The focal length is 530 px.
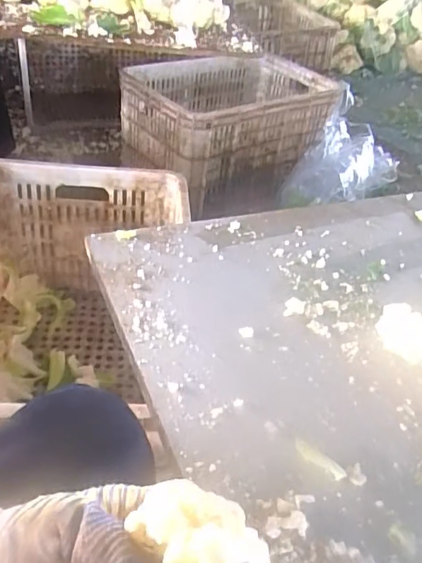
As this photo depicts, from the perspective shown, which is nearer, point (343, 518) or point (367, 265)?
point (343, 518)

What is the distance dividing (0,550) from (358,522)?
0.307m

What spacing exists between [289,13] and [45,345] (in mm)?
1859

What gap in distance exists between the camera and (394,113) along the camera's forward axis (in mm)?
2169

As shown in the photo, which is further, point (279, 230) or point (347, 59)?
point (347, 59)

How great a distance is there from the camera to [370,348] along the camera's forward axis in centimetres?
60.2

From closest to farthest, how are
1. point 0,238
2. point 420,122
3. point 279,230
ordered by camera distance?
1. point 279,230
2. point 0,238
3. point 420,122

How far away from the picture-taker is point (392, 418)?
52.6cm

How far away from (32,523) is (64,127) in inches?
64.61

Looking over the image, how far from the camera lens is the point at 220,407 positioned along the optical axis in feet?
1.684

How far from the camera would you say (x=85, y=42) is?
1.256 metres

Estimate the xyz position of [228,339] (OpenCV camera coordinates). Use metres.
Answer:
(0.019, 0.062, 0.580)

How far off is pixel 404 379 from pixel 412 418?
1.89 inches

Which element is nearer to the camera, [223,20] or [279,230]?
[279,230]

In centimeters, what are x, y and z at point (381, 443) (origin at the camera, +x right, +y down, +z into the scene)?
(15.8, 15.0, 50.1)

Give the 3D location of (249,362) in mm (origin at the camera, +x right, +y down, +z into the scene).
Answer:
(40, 84, 561)

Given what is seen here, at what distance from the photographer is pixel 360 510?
444 millimetres

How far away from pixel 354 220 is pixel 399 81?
6.585 feet

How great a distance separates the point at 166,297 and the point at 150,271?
0.051 m

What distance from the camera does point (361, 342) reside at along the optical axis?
0.606m

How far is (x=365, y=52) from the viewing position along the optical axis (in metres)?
2.528

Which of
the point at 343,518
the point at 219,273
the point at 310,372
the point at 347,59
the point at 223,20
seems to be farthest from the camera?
the point at 347,59

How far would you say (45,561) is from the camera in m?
0.221
